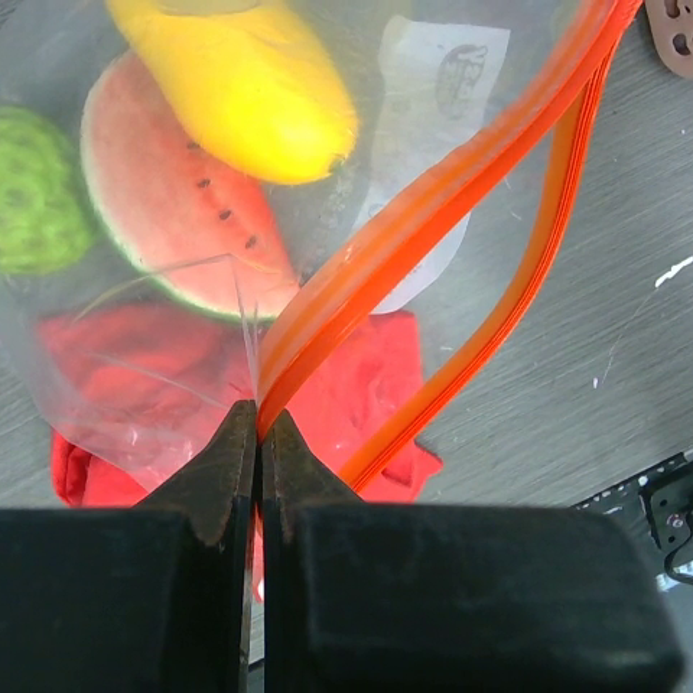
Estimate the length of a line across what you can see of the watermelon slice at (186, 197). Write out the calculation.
Physical size ≈ 6.1 cm
Edge pixels: (126, 255), (222, 163)
Size in the image = √((222 - 126)² + (255 - 163)²) = 133 px
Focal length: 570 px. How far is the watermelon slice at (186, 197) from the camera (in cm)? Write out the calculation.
Distance = focal length × physical size / size in the image = 570 × 6.1 / 133 = 26.1 cm
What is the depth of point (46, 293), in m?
0.297
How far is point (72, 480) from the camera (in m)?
0.314
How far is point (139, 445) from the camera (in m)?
0.301
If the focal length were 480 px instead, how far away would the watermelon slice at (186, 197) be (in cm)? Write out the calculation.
Distance = focal length × physical size / size in the image = 480 × 6.1 / 133 = 22.0 cm
